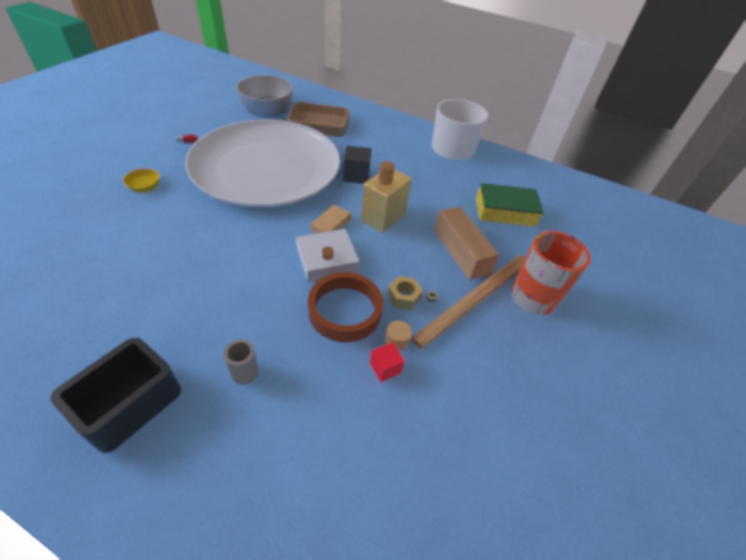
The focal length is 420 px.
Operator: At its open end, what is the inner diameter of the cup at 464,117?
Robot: 9 cm
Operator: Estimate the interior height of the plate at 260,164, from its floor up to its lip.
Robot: 2 cm
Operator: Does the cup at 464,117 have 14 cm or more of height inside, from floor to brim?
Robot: no
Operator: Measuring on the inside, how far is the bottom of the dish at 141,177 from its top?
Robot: 1 cm
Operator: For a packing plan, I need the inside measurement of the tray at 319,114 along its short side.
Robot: 7 cm
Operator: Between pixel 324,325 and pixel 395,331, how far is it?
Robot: 8 cm
